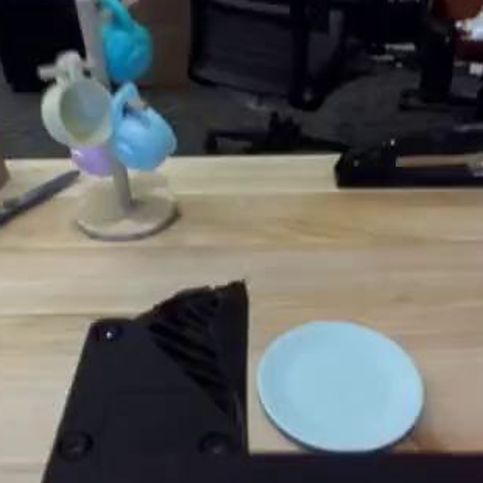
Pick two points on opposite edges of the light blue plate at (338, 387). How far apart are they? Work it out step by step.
Physical size: about 11.4 cm
Edge pixels: (257, 387), (423, 387)
Size in pixels = 423 - 257 = 166 px
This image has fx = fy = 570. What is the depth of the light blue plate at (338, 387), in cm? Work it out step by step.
Depth = focal length * physical size / size in pixels = 570 * 11.4 / 166 = 39.1 cm
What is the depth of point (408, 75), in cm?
332.9
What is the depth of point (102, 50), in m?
0.48
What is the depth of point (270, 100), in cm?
202.7
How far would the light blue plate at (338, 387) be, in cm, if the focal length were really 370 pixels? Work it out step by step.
Depth = focal length * physical size / size in pixels = 370 * 11.4 / 166 = 25.4 cm
